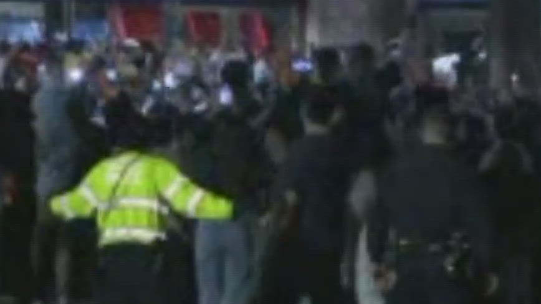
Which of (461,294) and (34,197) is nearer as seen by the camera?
(461,294)

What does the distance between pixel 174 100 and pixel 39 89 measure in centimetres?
110

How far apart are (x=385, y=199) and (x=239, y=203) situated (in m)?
2.99

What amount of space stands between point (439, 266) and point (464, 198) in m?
0.39

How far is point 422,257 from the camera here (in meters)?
13.7

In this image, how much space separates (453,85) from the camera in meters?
24.4

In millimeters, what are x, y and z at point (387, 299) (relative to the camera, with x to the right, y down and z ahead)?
(635, 800, 13887)

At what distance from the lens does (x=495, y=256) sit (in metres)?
18.0

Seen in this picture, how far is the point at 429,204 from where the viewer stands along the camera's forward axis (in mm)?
13714

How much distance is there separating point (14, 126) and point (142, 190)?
5.02 meters

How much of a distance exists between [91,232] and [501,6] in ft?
40.1

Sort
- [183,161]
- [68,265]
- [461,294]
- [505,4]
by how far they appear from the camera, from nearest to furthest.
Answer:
1. [461,294]
2. [183,161]
3. [68,265]
4. [505,4]

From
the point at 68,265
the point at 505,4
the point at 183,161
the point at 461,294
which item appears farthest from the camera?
the point at 505,4

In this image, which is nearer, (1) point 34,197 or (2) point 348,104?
(2) point 348,104

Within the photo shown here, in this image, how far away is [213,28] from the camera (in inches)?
1392

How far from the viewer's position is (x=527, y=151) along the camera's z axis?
744 inches

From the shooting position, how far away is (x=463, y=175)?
13747 millimetres

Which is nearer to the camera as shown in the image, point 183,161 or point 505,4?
point 183,161

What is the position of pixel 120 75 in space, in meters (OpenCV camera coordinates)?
(-1.35, -0.69, 23.15)

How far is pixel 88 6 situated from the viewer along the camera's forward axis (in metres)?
34.8

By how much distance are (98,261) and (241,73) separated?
109 inches

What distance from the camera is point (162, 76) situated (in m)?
25.5

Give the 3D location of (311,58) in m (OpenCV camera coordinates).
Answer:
(0.36, -0.82, 22.53)
